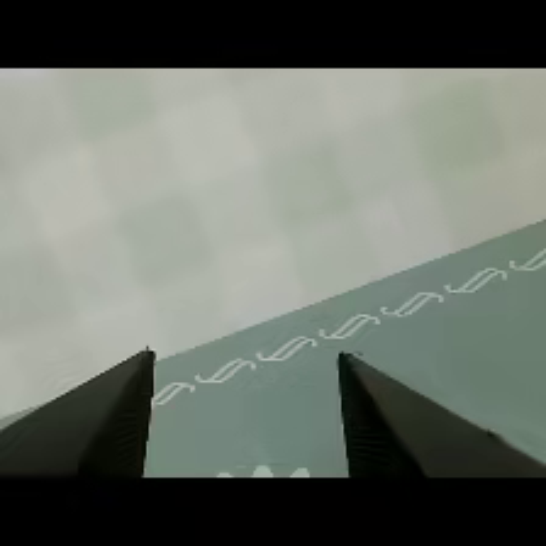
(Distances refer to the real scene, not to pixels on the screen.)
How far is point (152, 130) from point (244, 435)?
0.168 metres

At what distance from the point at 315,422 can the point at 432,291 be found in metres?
0.094

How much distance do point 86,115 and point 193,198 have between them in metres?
0.067

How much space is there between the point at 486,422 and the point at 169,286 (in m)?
0.186

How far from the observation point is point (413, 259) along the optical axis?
303mm

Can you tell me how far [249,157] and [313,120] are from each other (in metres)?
0.036

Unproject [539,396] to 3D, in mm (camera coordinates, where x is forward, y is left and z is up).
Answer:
(314, -153, -61)

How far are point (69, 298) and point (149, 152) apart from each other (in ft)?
0.285

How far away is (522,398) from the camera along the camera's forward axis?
0.314 metres

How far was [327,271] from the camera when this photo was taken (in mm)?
304

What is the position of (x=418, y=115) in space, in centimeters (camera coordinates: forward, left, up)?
(29.1, -8.1, 8.3)

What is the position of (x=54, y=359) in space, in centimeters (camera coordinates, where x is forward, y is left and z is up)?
(31.1, 10.6, -4.1)

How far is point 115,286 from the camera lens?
30.5 cm

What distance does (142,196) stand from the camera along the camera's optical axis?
0.978 ft

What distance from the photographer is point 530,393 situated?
0.314m

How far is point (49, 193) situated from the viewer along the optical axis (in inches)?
11.73

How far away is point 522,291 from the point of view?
305mm

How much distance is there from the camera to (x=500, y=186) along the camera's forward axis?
29.7 cm
